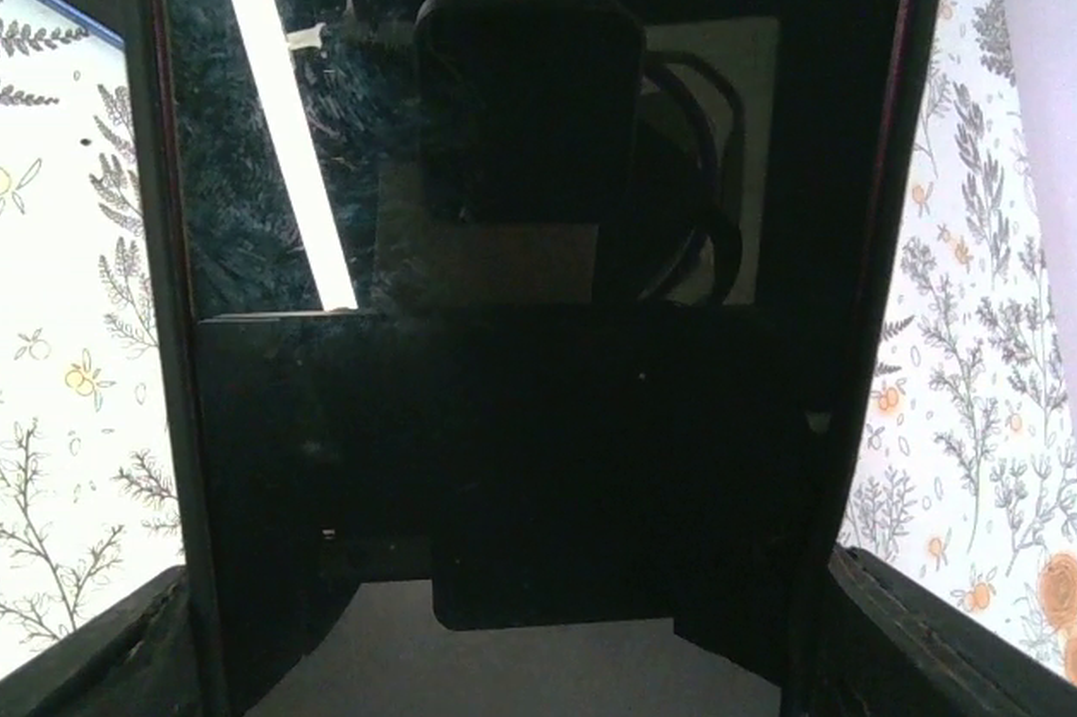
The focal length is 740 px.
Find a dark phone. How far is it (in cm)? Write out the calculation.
Pixel: (529, 57)
Opposite edges: (421, 107), (635, 107)
Span in pixels = 635 - 421 = 214 px
Physical span ≈ 2.3 cm
Distance = focal length * physical span / span in pixels = 740 * 2.3 / 214 = 8.0 cm
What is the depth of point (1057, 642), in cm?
39.0
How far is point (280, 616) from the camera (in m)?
0.092
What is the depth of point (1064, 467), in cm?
40.3
